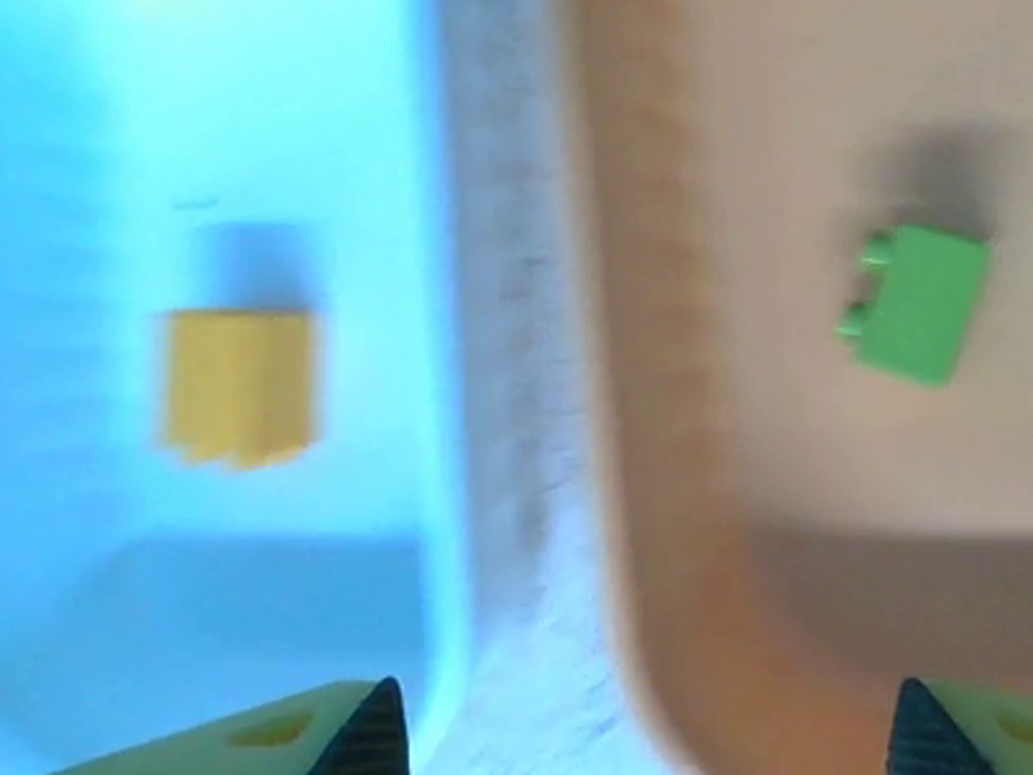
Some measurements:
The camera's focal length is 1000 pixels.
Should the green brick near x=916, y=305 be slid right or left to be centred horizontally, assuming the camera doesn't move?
left
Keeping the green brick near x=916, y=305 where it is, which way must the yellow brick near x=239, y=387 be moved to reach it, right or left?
right
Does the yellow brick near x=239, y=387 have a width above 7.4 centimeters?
No.
